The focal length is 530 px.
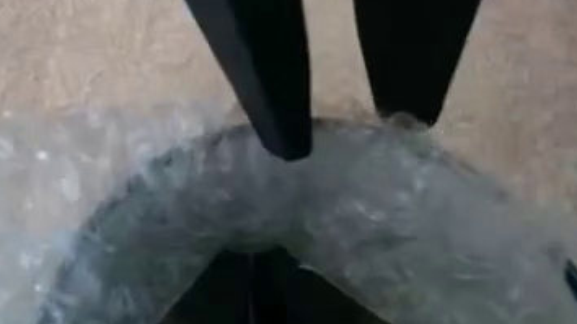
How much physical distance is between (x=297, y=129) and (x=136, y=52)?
0.144 meters

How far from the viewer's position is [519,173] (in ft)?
0.636

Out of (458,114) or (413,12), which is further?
(458,114)

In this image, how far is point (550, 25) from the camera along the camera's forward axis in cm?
21.3

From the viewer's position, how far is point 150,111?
0.658ft

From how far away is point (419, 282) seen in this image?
0.107 metres

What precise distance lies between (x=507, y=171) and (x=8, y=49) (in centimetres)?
19.9

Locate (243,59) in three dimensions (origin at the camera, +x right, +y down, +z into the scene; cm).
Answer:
(-0.7, -1.5, 7.7)

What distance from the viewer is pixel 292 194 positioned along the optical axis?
0.337ft

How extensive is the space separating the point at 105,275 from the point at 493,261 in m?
0.078

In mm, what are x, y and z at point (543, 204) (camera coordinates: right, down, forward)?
(84, 14, 190)

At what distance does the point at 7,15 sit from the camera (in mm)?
215

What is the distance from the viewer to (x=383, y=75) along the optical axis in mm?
91

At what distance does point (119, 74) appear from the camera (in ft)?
0.677

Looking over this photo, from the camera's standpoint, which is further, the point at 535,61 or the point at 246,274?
the point at 535,61

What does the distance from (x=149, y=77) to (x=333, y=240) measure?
0.129m

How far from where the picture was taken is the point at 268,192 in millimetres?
102

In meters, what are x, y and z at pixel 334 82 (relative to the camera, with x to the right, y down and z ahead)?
(0.016, -0.030, 0.206)

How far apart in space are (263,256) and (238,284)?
15mm

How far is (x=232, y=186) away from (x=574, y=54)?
0.161 metres

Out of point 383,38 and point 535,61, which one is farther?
point 535,61
